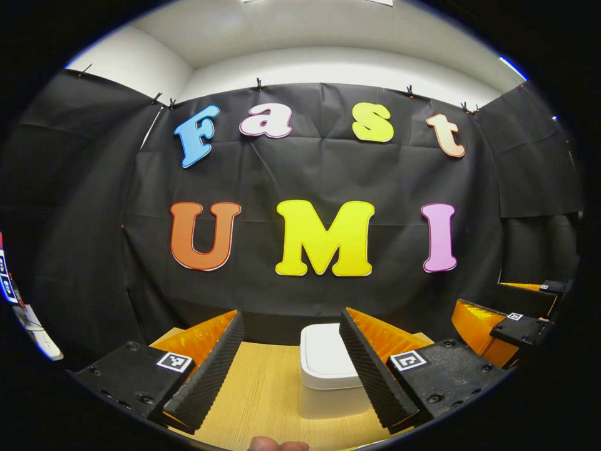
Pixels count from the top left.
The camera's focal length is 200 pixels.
If you measured straight from the surface at x=279, y=309 to the surface at x=212, y=315 with a ruler, what would you get, in inches? Number only.

10.0

Compared with the surface at x=168, y=347, is the surface at x=231, y=113 farther from the camera?

Yes

If I'm looking through this camera, how far away is the surface at x=279, y=309, in inches? Number only.

24.8

